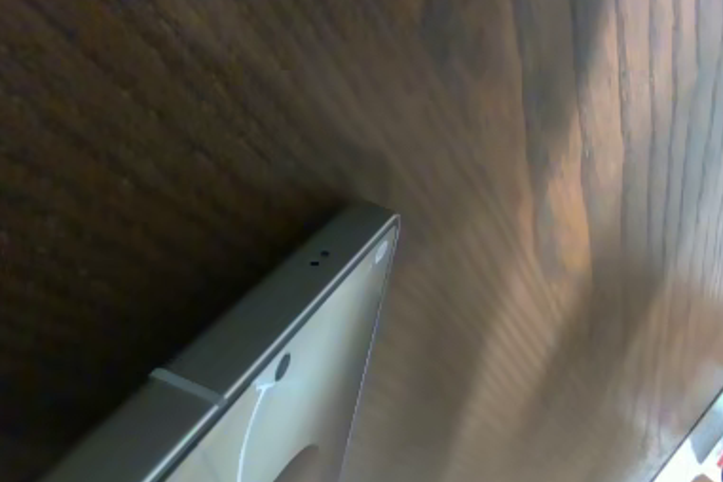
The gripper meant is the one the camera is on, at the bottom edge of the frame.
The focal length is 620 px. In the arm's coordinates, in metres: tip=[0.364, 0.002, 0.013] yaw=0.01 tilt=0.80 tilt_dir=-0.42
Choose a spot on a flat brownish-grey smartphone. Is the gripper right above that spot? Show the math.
Flat brownish-grey smartphone: pixel (264, 441)
Going straight down, the gripper lands at: (301, 351)
Gap right in the image ~ -0.018 m
Gap up in the image ~ 0.014 m (as if seen from straight overhead; perspective puts the point's pixel below the landing spot)
Image right, in the arm's axes = (cos(yaw), sin(yaw)) = (cos(0.01), sin(0.01)) = (1.000, 0.010)
Image up, in the arm's axes = (-sin(yaw), cos(yaw)) = (-0.010, 1.000)
Move = gap right * image right + gap up * image up = -0.018 * (1.000, 0.010) + 0.014 * (-0.010, 1.000) = (-0.018, 0.014) m
Target = tip + move = (0.364, 0.002) + (-0.018, 0.014) = (0.346, 0.016) m
Length of the move = sqrt((-0.018)**2 + 0.014**2) = 0.023 m
Lined up (within 0.02 m)? 0.023 >= 0.02, so no
